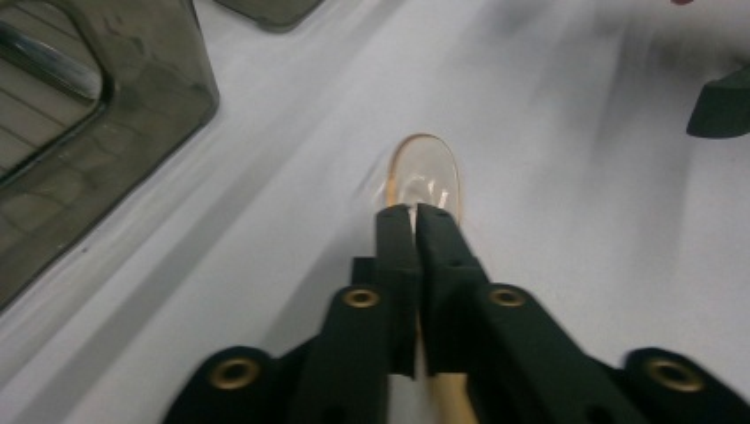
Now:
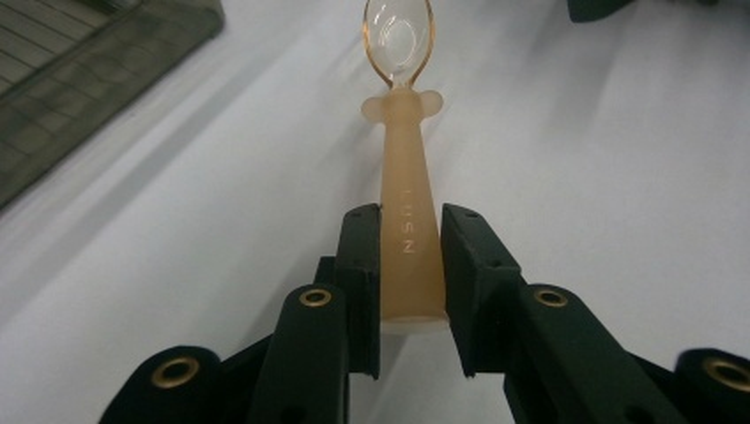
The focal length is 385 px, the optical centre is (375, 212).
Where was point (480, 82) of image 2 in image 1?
[545, 197]
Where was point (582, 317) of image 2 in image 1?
on the gripper
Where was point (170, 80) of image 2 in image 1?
[142, 193]
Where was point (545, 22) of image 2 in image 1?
[611, 109]
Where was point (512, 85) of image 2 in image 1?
[584, 202]
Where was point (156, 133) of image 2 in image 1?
[119, 283]
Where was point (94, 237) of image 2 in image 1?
out of view
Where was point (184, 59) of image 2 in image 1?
[162, 159]
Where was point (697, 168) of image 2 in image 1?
out of view
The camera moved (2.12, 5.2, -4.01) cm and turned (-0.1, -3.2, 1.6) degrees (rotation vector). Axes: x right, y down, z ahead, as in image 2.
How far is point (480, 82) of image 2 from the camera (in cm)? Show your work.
Same point in image 1: (545, 197)
Lens distortion: small
Corrected for the turn = (545, 197) rotated by (0.1, 3.2, -1.6) degrees = (571, 191)
Shift in y = 191 - 82 = 109 px
Pixels from centre = 191 - 212 = -21 px
Depth = (focal length * move down - pixels from centre * move ahead) / shift = (385 * 5.2 - (-21) * (-4.01)) / 109 = (2002 - 84.21) / 109 = 1917.79 / 109 = 17.6 cm
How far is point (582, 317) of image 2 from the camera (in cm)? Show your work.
Same point in image 1: it moves with the camera, so can't triangulate
Depth by eye ≈ 6.3 cm
